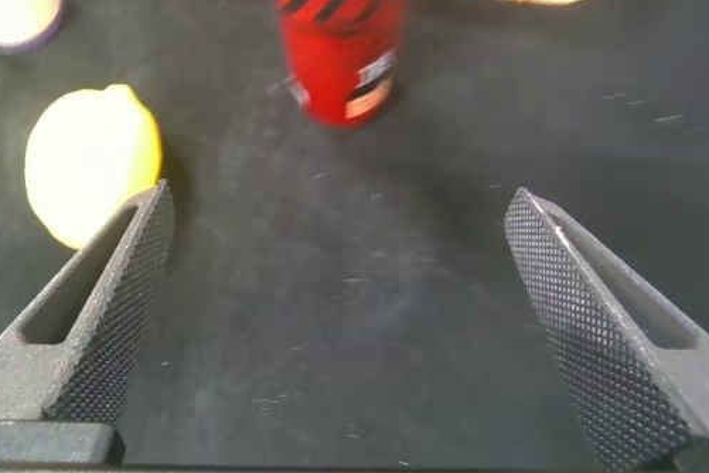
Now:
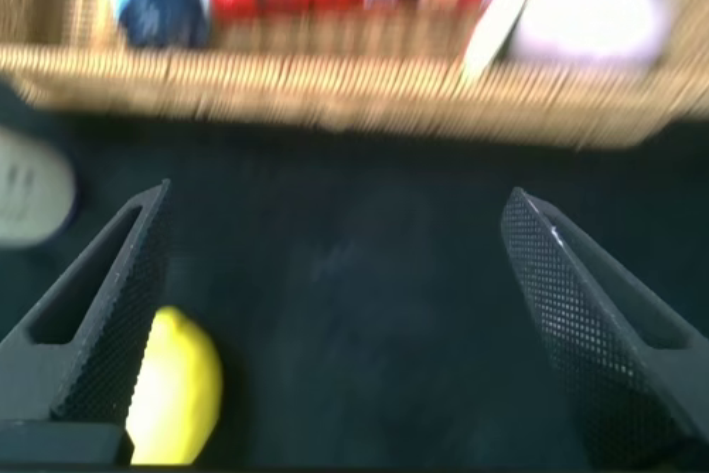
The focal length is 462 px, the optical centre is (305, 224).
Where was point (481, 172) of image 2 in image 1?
[431, 19]
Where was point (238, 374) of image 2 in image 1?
[181, 173]
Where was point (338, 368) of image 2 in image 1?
[278, 175]
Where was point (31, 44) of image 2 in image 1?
out of view
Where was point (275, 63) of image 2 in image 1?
out of view
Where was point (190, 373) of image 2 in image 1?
[132, 124]
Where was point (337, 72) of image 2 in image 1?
out of view
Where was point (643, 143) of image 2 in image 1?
[578, 8]
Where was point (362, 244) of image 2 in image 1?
hidden
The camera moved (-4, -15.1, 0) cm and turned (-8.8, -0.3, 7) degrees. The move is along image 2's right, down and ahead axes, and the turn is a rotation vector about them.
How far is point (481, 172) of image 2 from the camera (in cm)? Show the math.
In image 1: (431, 19)
Lens distortion: small
With the camera's turn undone = (431, 19) rotated by (8.8, 0.3, -7) degrees = (412, -89)
Parallax in y = -89 − 172 = -261 px
Pixels from centre = -89 − 224 = -313 px
Depth = (focal length × move down − pixels from centre × move ahead) / parallax = (462 × (-15.1) − (-313) × 0) / (-261) = (-6976.2 − 0) / (-261) = -6976.2 / (-261) = 26.7 cm
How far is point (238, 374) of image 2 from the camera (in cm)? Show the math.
In image 1: (181, 173)
Lens distortion: small
With the camera's turn undone = (181, 173) rotated by (8.8, 0.3, -7) degrees = (170, 116)
Parallax in y = 116 − 374 = -258 px
Pixels from centre = 116 − 224 = -108 px
Depth = (focal length × move down − pixels from centre × move ahead) / parallax = (462 × (-15.1) − (-108) × 0) / (-258) = (-6976.2 − 0) / (-258) = -6976.2 / (-258) = 27.0 cm
